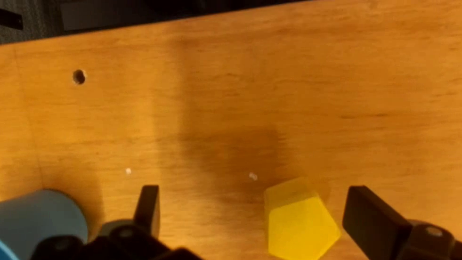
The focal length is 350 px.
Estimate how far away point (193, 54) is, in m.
0.203
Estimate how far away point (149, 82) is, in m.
0.210
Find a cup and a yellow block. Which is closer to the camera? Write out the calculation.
Cup: at (25, 220), depth ≈ 18.6 cm
Yellow block: at (303, 228), depth ≈ 16.6 cm
Compare the depths: 16.6 < 18.6
Answer: yellow block
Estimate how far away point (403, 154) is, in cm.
19.7
